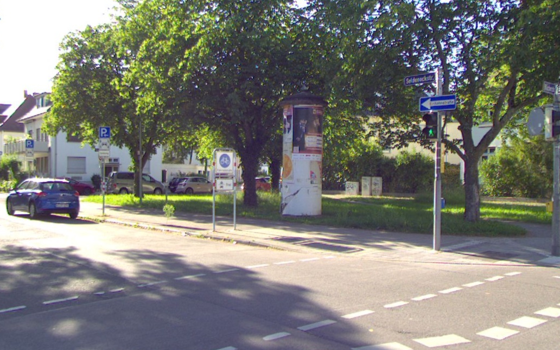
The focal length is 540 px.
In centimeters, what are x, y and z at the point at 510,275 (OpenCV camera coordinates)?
(348, 148, 850)

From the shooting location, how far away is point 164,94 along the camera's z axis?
21418mm

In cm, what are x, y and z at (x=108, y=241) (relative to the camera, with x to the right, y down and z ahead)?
(-384, 142, 1175)

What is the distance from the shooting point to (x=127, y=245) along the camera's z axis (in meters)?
11.2

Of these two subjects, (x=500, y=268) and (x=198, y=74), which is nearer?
(x=500, y=268)

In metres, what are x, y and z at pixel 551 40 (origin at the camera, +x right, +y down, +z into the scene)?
(6.10, -2.93, 12.73)

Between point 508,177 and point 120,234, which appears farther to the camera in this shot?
point 508,177

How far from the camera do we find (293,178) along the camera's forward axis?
709 inches

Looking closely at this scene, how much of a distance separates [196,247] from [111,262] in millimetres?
2497

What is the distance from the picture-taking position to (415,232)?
1374 cm

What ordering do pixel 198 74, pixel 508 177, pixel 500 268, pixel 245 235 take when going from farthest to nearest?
pixel 508 177 > pixel 198 74 > pixel 245 235 > pixel 500 268

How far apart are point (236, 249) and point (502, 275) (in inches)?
195

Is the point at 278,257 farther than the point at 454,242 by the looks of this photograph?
No

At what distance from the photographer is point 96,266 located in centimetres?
874

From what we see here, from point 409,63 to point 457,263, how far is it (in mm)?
8627

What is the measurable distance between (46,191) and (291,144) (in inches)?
350

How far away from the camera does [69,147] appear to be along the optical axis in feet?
158

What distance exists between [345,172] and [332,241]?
32595 millimetres

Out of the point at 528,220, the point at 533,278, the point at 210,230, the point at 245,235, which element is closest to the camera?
the point at 533,278

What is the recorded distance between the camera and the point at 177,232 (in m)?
14.4

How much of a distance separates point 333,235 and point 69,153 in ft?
133

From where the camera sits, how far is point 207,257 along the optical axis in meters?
9.73

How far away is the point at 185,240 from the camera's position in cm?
1247
